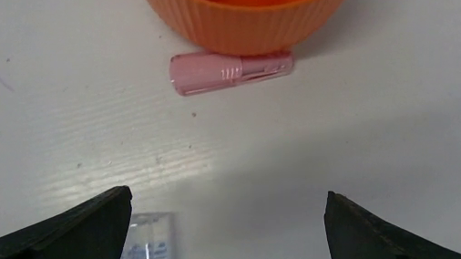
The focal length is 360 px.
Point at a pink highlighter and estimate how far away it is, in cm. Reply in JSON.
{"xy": [198, 73], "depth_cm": 24.0}
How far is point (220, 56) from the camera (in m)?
0.242
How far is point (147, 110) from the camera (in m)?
0.251
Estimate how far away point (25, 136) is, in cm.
24.8
